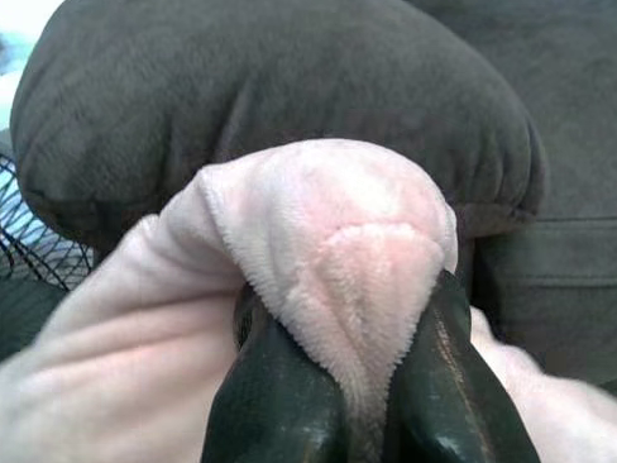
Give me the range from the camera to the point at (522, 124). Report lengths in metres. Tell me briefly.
The point at (522, 124) sits 0.234 metres from the camera.
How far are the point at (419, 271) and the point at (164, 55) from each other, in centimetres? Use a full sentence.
The actual distance between the point at (419, 271) and the point at (164, 55) is close to 15.9 centimetres.
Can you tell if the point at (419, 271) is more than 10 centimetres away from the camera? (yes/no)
no
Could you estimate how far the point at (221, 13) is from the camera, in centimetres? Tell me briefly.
The point at (221, 13) sits 20.2 centimetres from the camera.
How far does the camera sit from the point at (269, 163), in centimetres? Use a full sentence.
From the lens, the point at (269, 163) is about 8.0 centimetres away.
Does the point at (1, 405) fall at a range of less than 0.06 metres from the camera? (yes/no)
no
